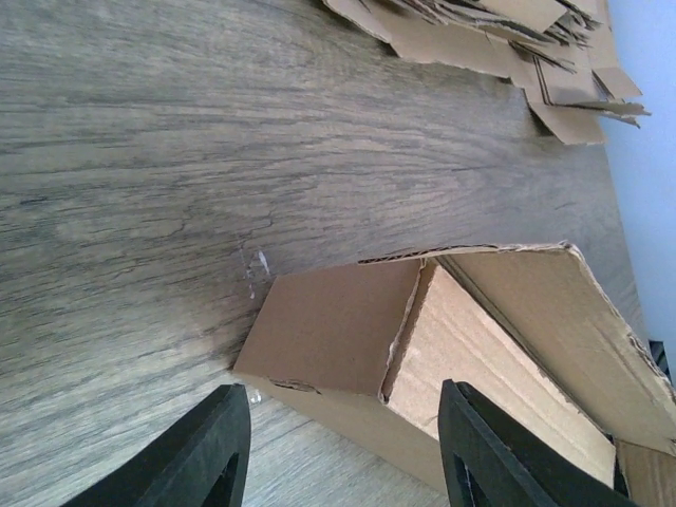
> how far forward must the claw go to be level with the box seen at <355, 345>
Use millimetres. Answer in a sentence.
Projected onto the approach axis, the distance from the fingertips to the box seen at <355, 345> comes to 38 mm.
